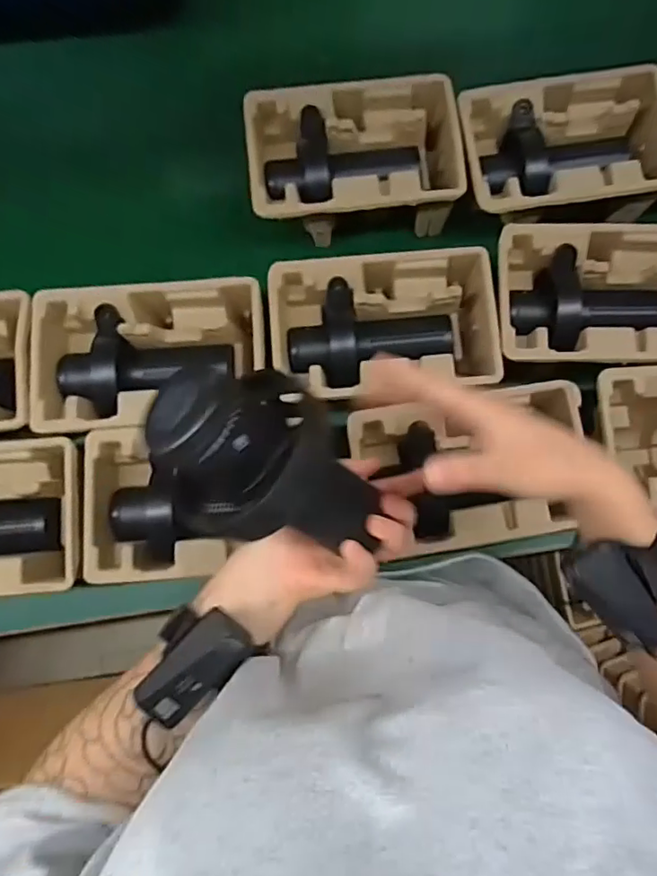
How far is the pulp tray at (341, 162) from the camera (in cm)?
64.6
